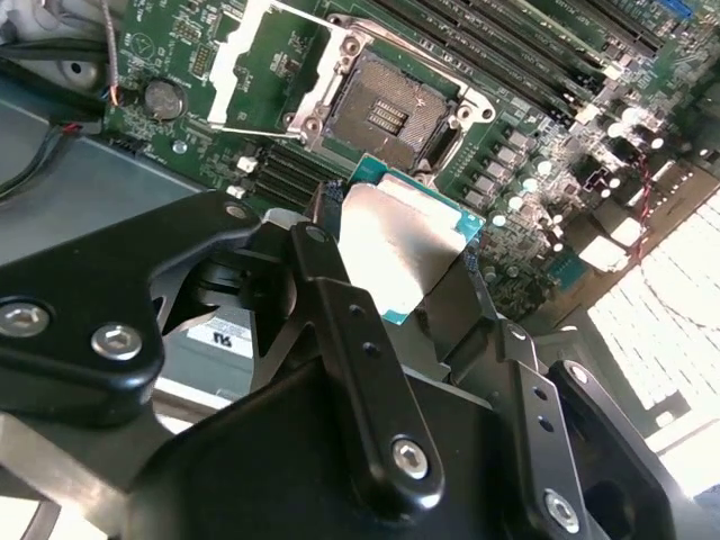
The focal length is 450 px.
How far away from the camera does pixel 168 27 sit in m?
0.229

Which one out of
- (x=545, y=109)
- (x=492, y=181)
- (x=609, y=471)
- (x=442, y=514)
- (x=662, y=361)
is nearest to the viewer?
(x=442, y=514)

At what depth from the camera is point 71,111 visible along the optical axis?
258mm

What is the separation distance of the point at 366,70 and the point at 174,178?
0.132 meters

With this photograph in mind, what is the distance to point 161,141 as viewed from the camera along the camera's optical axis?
0.264 m

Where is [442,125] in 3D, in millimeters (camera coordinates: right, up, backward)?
(47, 80, -250)

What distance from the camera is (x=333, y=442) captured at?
0.219ft

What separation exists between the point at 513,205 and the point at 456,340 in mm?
163

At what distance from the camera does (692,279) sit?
22.9 centimetres

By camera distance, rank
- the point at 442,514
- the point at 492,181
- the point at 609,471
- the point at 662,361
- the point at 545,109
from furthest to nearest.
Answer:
the point at 492,181, the point at 545,109, the point at 662,361, the point at 609,471, the point at 442,514

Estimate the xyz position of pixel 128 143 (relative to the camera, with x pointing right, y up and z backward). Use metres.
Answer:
(-0.135, 0.073, -0.259)

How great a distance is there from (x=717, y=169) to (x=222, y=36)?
0.887 ft

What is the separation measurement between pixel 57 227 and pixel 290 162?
12.5 cm

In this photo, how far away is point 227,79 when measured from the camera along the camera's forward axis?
193 millimetres

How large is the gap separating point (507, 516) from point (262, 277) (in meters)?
0.070

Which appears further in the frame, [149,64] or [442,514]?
[149,64]

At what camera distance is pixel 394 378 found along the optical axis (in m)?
0.075

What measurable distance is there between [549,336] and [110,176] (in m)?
0.275

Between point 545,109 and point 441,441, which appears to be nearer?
point 441,441

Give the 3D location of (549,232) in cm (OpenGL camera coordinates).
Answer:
(12.5, 2.3, -29.1)

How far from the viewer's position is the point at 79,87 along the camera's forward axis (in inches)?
10.29

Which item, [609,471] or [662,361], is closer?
[609,471]

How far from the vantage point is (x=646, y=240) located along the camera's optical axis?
25.9 cm
